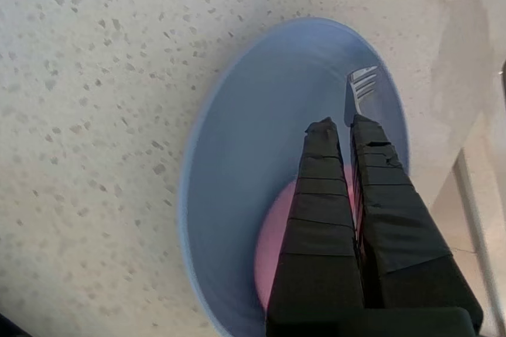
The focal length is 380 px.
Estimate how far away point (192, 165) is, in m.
0.161
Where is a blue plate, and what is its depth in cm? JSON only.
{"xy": [279, 91], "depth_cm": 21.7}
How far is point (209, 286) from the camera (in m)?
0.179
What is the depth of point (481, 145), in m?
0.535
